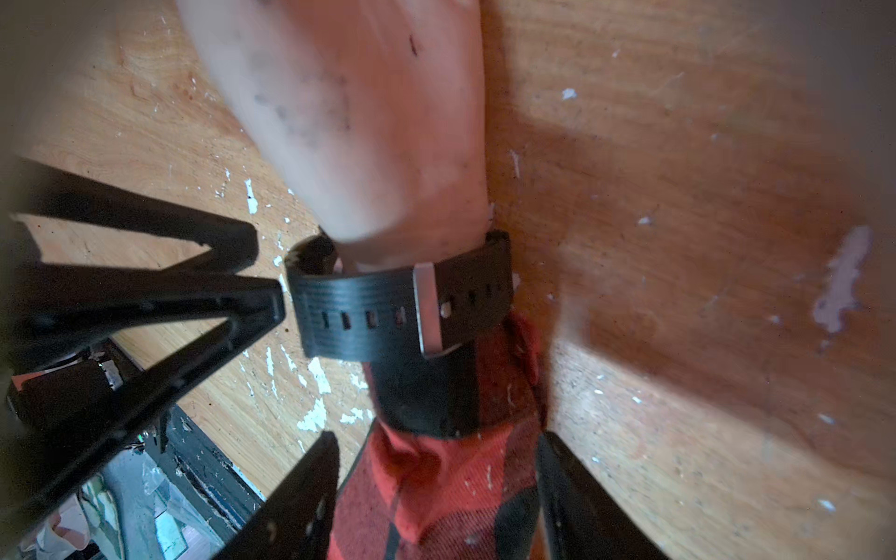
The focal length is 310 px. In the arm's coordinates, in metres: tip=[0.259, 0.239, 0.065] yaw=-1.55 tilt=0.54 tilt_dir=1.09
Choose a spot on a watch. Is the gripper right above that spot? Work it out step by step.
Watch: pixel (421, 308)
Going straight down, the gripper lands at: (455, 430)
Gap right in the picture ~ -0.006 m
Gap up in the picture ~ 0.041 m
Picture right, in the arm's axes = (cos(yaw), sin(yaw)) = (cos(-1.55), sin(-1.55)) = (0.021, -1.000)
Picture up, in the arm's axes = (-sin(yaw), cos(yaw)) = (1.000, 0.021)
Move = gap right * picture right + gap up * picture up = -0.006 * (0.021, -1.000) + 0.041 * (1.000, 0.021) = (0.041, 0.007) m
Target = tip + move = (0.259, 0.239) + (0.041, 0.007) = (0.300, 0.246) m
Length of the move = sqrt(0.041**2 + 0.007**2) = 0.042 m
Lined up (within 0.02 m)? 0.042 >= 0.02, so no
